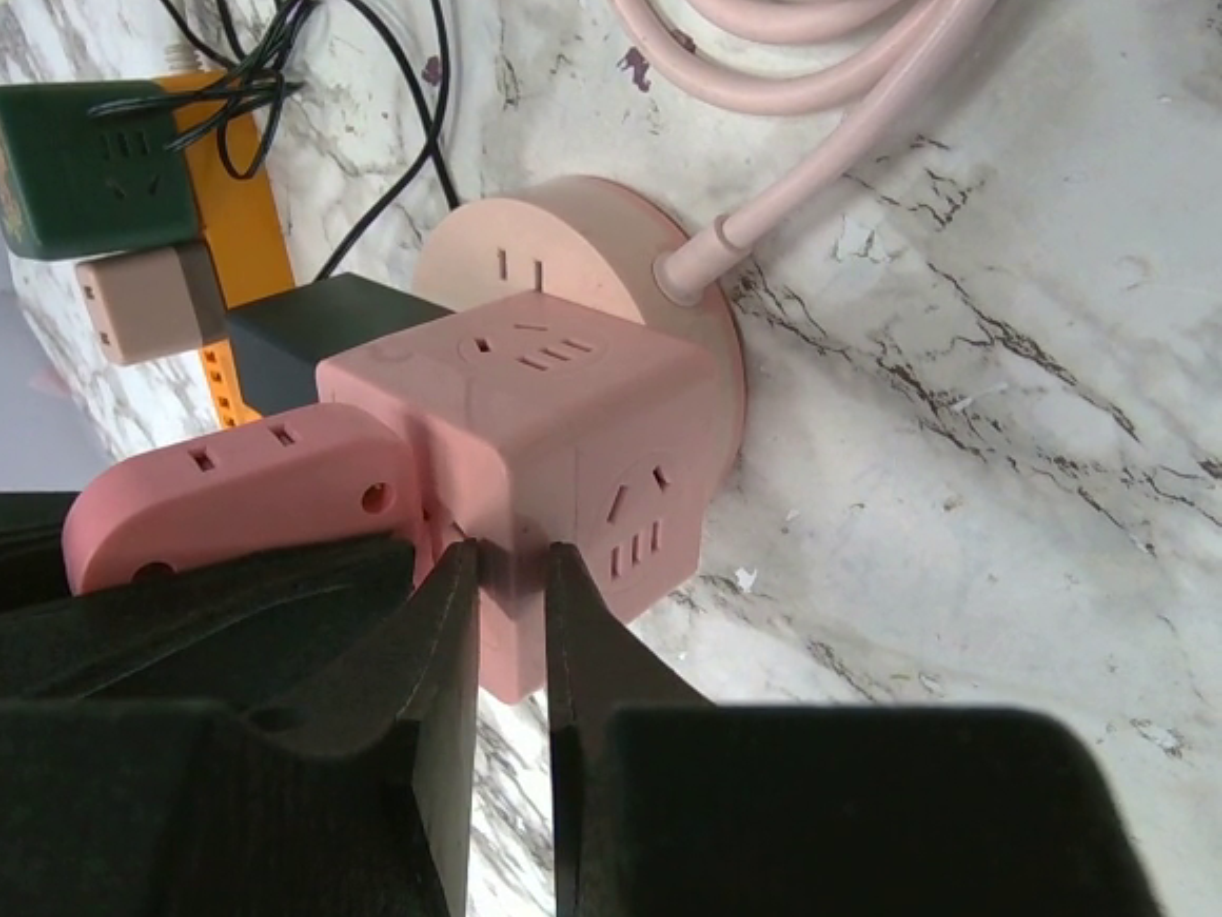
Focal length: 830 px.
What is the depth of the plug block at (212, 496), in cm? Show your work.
Actual span ≈ 5.2 cm
Edges: (69, 515), (414, 471)
Apparent span = √((414 - 69)² + (515 - 471)²) = 348 px
Depth = focal length × actual span / apparent span = 830 × 5.2 / 348 = 12.4 cm
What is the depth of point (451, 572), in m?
0.128
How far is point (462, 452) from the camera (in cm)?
14.0
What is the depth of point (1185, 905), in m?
0.169
